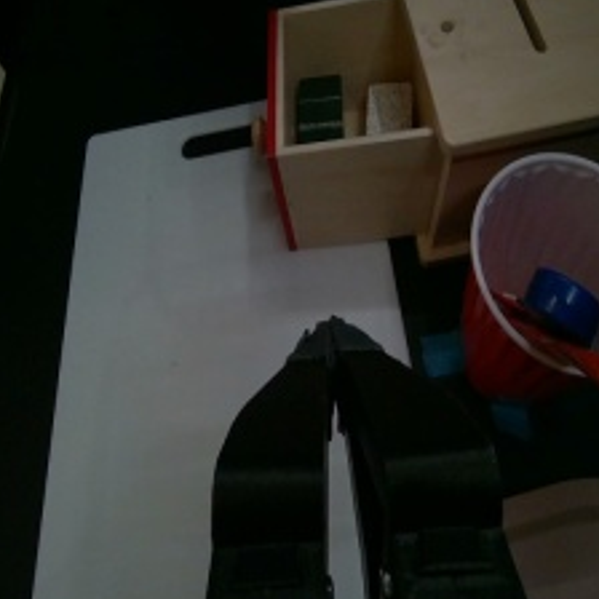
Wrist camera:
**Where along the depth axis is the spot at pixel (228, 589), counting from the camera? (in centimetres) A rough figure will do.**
about 7 cm

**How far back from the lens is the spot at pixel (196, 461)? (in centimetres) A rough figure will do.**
about 34 cm

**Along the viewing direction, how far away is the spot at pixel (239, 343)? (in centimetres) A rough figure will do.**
about 38 cm

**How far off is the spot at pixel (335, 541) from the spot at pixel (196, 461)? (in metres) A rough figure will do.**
about 0.12 m

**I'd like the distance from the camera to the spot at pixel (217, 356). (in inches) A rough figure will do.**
about 15 in

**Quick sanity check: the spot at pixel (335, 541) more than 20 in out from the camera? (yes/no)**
no

